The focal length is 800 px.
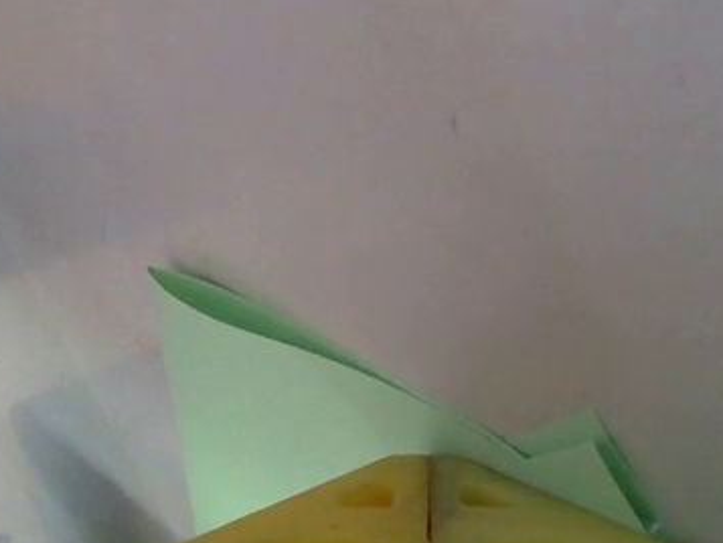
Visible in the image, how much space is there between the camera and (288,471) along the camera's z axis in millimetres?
126

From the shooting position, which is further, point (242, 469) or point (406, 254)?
point (242, 469)

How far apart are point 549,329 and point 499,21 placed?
1.15 inches

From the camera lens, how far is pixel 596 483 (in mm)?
78

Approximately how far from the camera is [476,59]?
7.1 centimetres

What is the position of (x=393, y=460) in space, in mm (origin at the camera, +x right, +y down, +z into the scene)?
(4, 21, 89)

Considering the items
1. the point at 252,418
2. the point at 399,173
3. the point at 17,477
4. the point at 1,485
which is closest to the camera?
the point at 399,173

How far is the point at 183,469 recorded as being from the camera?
158 millimetres

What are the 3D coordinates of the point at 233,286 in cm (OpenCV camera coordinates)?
(-1.8, 0.2, 11.9)

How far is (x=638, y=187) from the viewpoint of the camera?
0.063 meters

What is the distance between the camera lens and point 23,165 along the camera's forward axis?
0.550ft

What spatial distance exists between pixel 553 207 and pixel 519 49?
0.014 metres

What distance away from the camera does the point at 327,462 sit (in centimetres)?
11.7

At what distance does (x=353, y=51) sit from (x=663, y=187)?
1.44 inches

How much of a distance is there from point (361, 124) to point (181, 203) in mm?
46

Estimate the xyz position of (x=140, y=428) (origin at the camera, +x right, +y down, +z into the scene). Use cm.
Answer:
(-4.5, 3.2, 16.8)

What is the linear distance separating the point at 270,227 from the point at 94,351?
0.083 metres

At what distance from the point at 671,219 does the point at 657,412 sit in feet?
0.060

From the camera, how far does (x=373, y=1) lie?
78 mm

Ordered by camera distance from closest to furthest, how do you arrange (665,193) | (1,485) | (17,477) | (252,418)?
(665,193), (252,418), (17,477), (1,485)

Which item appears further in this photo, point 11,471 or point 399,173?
point 11,471

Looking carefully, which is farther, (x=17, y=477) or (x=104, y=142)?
(x=17, y=477)

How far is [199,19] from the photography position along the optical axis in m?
0.102
